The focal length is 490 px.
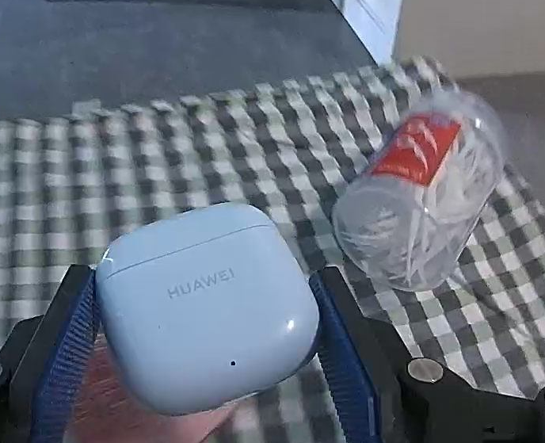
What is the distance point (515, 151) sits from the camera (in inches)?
41.41

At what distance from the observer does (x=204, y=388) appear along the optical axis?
93 millimetres

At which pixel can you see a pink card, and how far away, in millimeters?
(146, 440), 175 millimeters

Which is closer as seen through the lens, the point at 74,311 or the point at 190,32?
the point at 74,311

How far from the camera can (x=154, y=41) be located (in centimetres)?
127.5

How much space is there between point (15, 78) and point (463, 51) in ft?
3.97

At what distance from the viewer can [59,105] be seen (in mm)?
1099

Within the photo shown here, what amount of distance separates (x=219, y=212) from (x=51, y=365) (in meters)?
0.06

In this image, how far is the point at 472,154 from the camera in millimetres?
214

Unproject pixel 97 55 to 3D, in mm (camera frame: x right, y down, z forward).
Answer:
(-479, -452, 1227)

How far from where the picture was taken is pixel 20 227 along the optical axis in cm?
23.9

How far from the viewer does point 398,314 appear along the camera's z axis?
22.1 centimetres

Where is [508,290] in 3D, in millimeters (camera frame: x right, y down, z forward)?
(121, 38, 227)

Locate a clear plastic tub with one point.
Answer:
[420, 202]

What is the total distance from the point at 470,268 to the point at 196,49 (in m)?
1.17

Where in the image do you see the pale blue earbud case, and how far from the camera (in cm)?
(207, 307), 10.1 cm

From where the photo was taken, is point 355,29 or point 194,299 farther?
point 355,29

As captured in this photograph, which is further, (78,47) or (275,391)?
(78,47)

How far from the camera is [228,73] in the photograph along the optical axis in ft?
3.90

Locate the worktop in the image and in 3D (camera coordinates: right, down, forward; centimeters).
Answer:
(79,182), at (-10.7, -2.0, 25.7)

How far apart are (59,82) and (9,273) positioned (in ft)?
3.59
